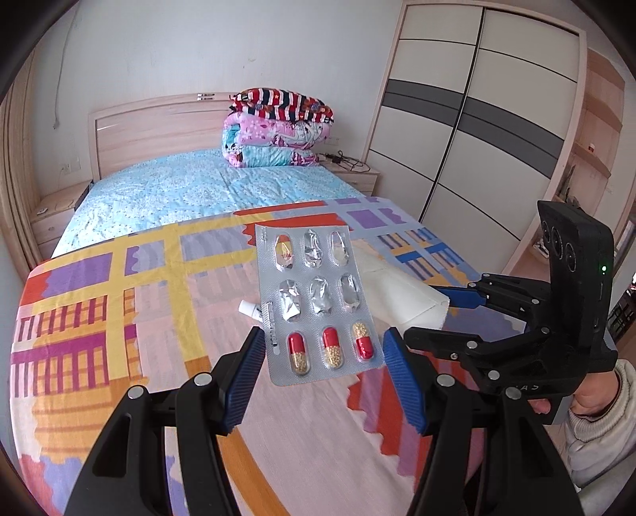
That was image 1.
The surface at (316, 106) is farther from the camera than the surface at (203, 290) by 1059mm.
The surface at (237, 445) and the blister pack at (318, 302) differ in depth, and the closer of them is the blister pack at (318, 302).
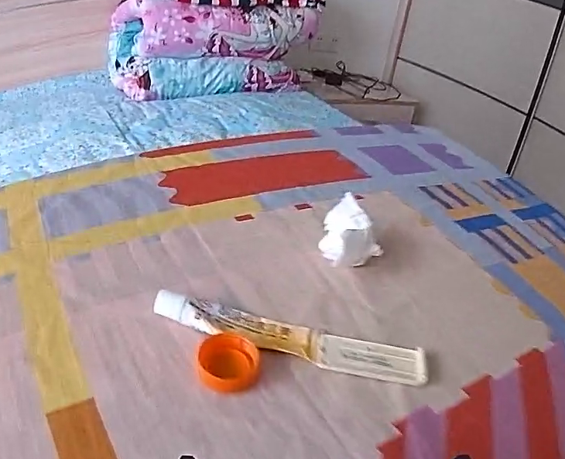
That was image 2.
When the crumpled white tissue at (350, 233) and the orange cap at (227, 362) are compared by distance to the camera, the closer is the orange cap.
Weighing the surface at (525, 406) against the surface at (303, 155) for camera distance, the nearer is the surface at (525, 406).
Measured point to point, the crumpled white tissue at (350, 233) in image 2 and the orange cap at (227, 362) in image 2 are 111mm apart.
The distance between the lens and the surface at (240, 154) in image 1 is 1271mm.
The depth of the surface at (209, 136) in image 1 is 1442mm.
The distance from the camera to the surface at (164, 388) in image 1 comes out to 165mm.
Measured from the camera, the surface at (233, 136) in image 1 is 1357mm away.
